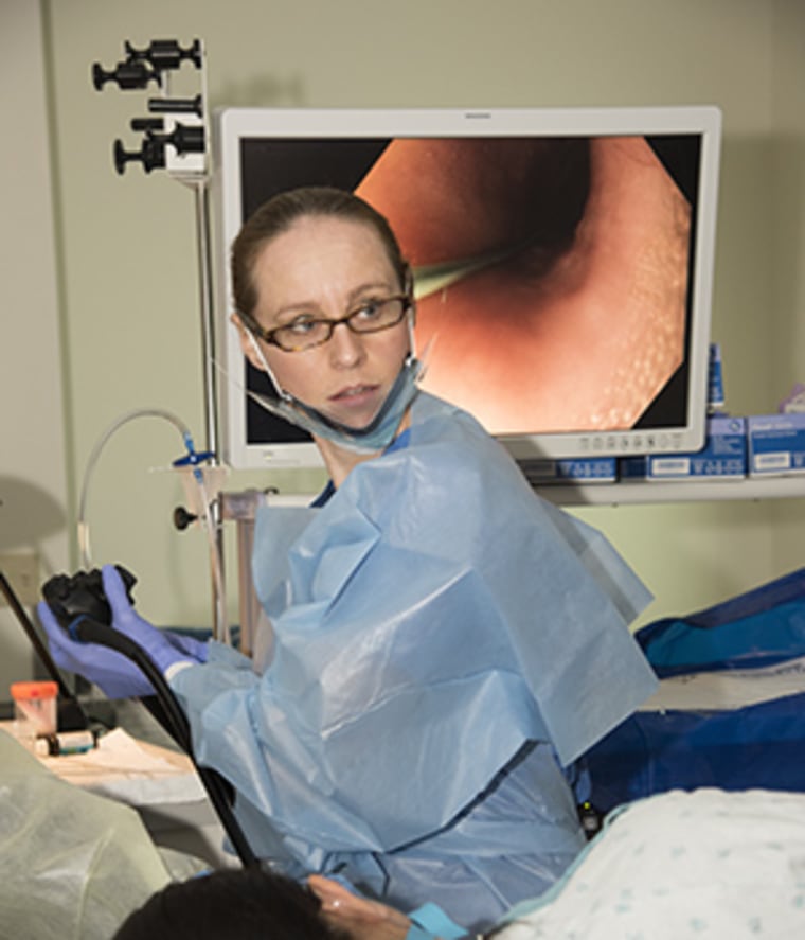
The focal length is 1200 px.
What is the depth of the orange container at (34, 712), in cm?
174.1
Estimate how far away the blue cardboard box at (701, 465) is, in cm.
195.0
